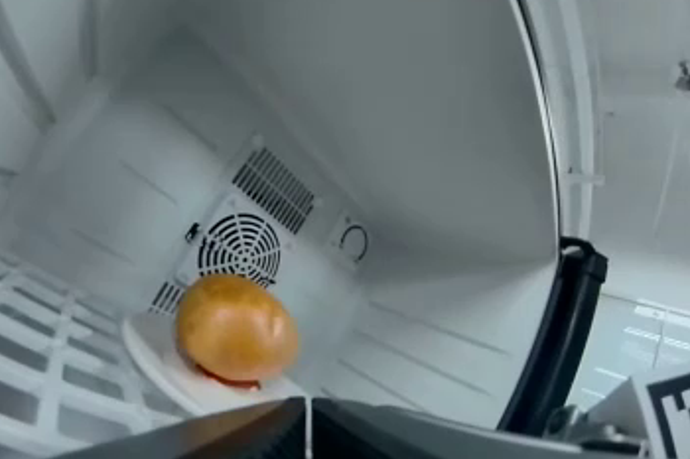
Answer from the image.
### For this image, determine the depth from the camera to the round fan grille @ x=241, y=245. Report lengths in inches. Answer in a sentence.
Seen from the camera, the round fan grille @ x=241, y=245 lies at a depth of 10.3 in.

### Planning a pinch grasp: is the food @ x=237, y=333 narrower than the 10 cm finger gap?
yes

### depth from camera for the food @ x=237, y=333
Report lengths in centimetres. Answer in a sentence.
From where the picture was taken, the food @ x=237, y=333 is about 14.9 cm away.

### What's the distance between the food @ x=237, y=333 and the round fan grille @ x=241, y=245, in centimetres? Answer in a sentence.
Taking depth into account, the food @ x=237, y=333 and the round fan grille @ x=241, y=245 are 12.6 cm apart.

